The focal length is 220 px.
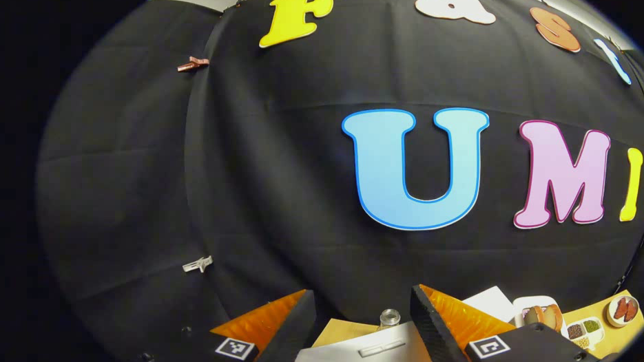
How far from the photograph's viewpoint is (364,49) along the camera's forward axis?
17.39 inches

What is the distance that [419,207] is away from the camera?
0.446 m

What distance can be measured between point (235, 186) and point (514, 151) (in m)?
0.730

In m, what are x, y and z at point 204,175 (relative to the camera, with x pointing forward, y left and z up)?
(0.632, 0.373, 0.027)

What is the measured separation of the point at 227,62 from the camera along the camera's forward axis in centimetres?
57.3

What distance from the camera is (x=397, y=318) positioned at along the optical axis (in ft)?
1.068

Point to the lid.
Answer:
[364, 358]

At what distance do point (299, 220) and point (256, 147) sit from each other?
24.3cm

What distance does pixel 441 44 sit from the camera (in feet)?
1.237

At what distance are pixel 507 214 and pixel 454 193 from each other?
0.516 feet

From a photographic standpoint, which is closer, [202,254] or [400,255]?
[400,255]

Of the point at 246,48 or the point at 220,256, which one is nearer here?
the point at 246,48

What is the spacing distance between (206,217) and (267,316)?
2.086 ft

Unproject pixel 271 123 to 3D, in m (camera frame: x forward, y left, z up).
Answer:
(0.541, 0.134, 0.167)

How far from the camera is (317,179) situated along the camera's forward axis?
520 millimetres

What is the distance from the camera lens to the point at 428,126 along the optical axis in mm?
420

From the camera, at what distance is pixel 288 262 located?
581 millimetres

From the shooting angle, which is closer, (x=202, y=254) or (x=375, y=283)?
(x=375, y=283)
